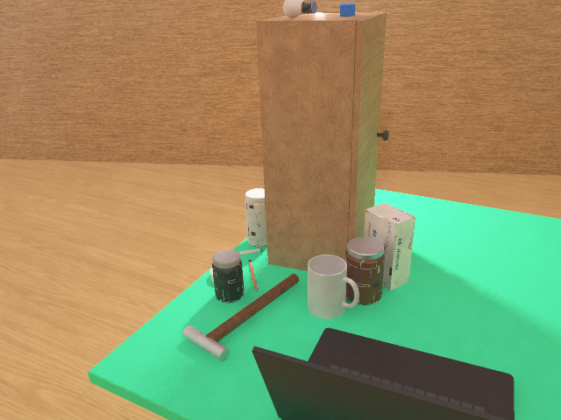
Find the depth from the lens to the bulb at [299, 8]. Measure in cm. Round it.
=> 98 cm
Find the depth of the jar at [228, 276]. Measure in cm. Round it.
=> 102 cm
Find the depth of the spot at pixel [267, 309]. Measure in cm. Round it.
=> 103 cm
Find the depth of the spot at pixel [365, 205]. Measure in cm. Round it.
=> 118 cm
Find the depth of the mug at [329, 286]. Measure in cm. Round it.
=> 96 cm
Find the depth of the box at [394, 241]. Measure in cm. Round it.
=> 102 cm
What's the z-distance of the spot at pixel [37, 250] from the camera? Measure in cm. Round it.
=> 263 cm
